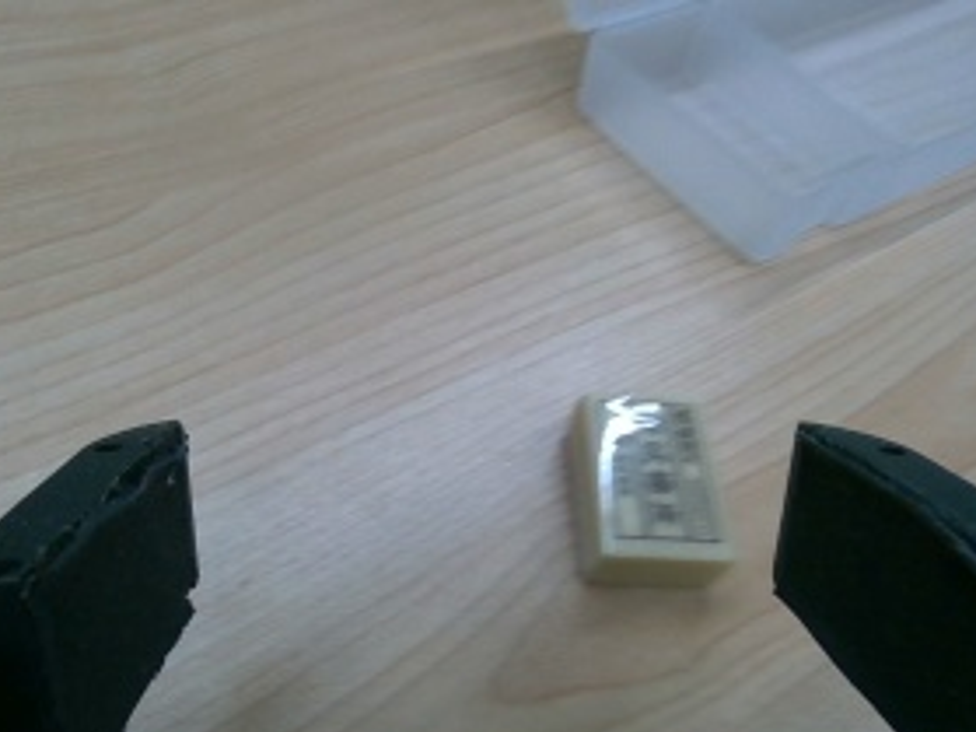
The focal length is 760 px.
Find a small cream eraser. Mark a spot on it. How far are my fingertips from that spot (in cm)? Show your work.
Where the fingertips would meet: at (477, 471), depth ≈ 11.4 cm
Small cream eraser: at (645, 499), depth ≈ 12.9 cm
Ahead = object depth - fingertip depth = 12.9 - 11.4 = 1.5 cm
Right of the fingertips ≈ 3.0 cm
Down from the fingertips ≈ 0.6 cm
Straight-line distance = √(ahead² + right² + down²) = √(1.5² + 3.0² + 0.6²) = 3.4 cm
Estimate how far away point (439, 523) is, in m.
0.14
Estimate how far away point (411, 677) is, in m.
0.12
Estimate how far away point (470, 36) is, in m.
0.22
